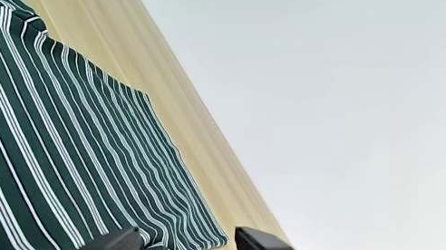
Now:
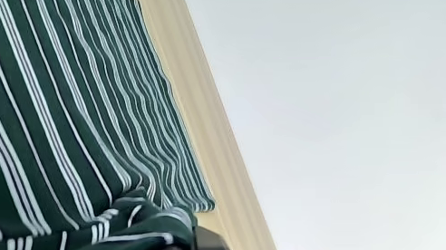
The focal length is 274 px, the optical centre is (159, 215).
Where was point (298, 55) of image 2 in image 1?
[248, 21]
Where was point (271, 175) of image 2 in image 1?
[248, 141]
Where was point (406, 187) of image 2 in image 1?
[377, 123]
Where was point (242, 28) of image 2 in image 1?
[191, 9]
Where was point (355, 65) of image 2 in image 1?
[303, 17]
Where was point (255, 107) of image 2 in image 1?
[219, 80]
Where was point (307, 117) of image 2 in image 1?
[269, 77]
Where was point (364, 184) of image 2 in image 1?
[336, 129]
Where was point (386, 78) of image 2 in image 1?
[334, 21]
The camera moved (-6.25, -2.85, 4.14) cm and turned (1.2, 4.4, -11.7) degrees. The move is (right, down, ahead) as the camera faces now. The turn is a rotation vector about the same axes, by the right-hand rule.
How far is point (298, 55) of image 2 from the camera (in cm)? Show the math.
Same point in image 1: (248, 21)
Lens distortion: small
Without the rotation = (248, 21) rotated by (-1.2, -4.4, 11.7) degrees = (259, 53)
Parallax in x = 259 − 298 = -39 px
Pixels from centre = 259 − 159 = 100 px
Depth = (focal length × move right − pixels from centre × move ahead) / parallax = (274 × (-6.25) − 100 × 4.14) / (-39) = (-1712.5 − 414) / (-39) = -2126.5 / (-39) = 54.5 cm
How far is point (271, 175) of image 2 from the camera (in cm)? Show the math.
Same point in image 1: (248, 141)
Lens distortion: small
Without the rotation = (248, 141) rotated by (-1.2, -4.4, 11.7) degrees = (237, 166)
Parallax in x = 237 − 271 = -34 px
Pixels from centre = 237 − 159 = 78 px
Depth = (focal length × move right − pixels from centre × move ahead) / parallax = (274 × (-6.25) − 78 × 4.14) / (-34) = (-1712.5 − 322.92) / (-34) = -2035.42 / (-34) = 59.9 cm
